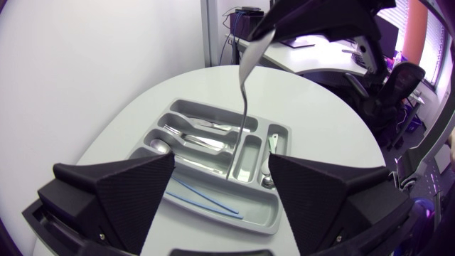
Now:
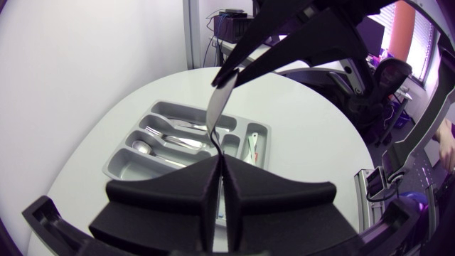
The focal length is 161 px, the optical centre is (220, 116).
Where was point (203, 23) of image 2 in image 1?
[220, 20]
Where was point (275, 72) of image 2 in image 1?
[293, 72]
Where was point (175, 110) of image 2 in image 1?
[195, 109]
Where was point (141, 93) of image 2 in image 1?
[158, 90]
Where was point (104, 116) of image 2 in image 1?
[120, 114]
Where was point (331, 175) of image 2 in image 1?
hidden
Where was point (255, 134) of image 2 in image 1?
[275, 135]
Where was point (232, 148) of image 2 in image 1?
[254, 149]
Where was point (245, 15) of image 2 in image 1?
[262, 13]
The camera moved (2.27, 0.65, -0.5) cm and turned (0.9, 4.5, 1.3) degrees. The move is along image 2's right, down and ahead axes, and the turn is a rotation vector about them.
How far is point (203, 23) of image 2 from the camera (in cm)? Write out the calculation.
Match in image 1: (220, 20)
Lens distortion: too large to triangulate
Estimated depth ≈ 116.1 cm
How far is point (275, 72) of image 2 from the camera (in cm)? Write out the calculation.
Match in image 1: (293, 72)
Lens distortion: too large to triangulate
Estimated depth ≈ 76.9 cm
